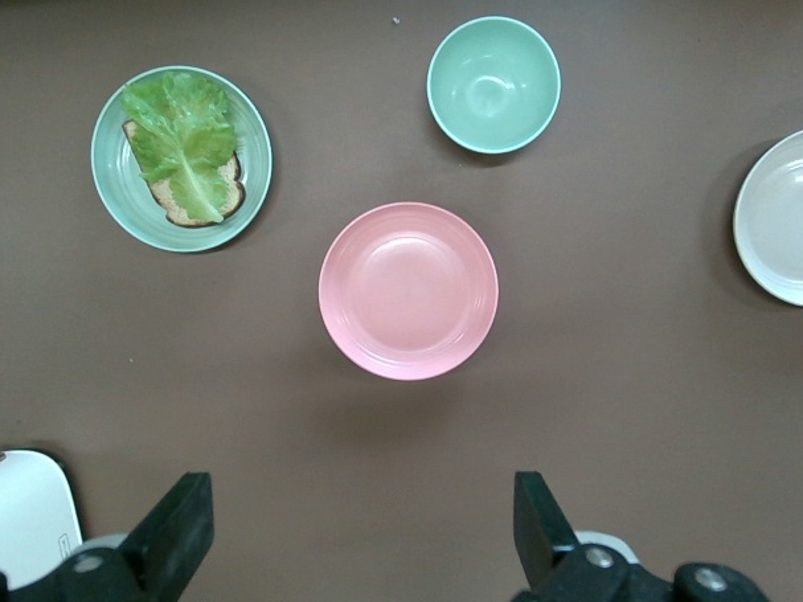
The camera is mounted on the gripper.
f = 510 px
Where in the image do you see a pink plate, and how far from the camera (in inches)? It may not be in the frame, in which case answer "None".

(409, 291), 23 inches

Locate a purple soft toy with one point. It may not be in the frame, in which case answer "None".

None

